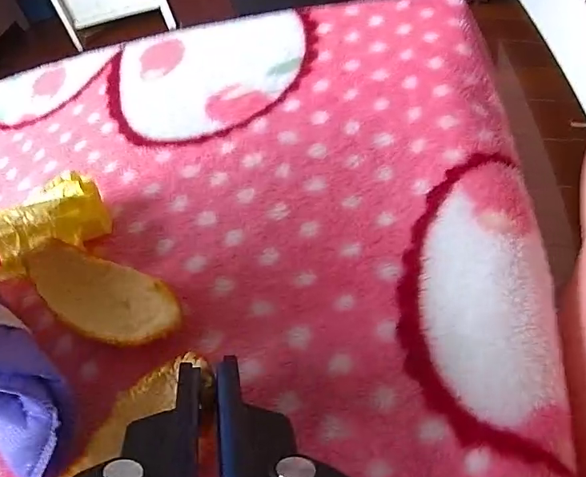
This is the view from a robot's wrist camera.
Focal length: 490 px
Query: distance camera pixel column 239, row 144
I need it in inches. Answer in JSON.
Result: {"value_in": 8.4}
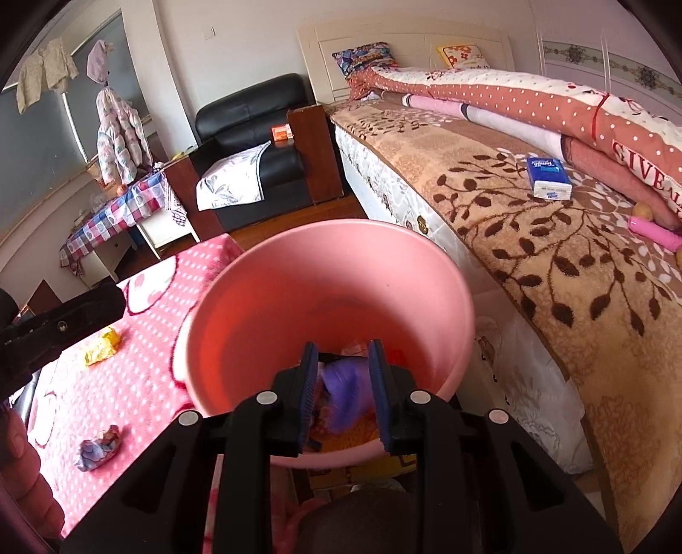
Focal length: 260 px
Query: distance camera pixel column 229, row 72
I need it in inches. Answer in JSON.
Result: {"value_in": 51.6}
